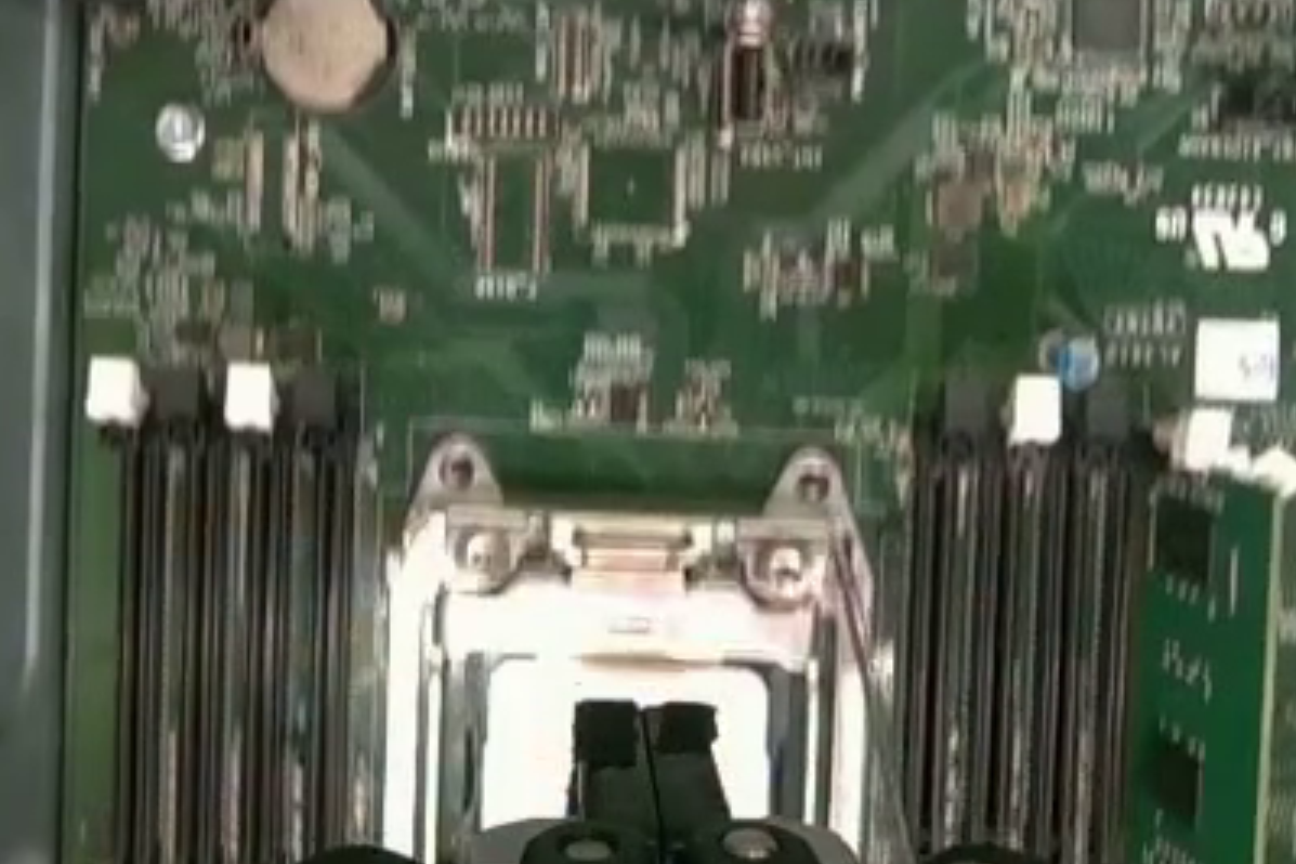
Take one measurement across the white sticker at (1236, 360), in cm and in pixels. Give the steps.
Real size ~ 1.3 cm
Edge pixels: (1196, 360), (1278, 360)
Size in pixels = 1278 - 1196 = 82 px
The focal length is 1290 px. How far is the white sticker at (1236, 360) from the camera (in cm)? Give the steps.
Depth = focal length * real size / size in pixels = 1290 * 1.3 / 82 = 20.5 cm
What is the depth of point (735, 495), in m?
0.203
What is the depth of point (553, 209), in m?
0.204
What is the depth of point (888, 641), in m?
0.201
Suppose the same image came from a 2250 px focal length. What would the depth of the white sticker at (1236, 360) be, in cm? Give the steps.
Depth = focal length * real size / size in pixels = 2250 * 1.3 / 82 = 35.7 cm
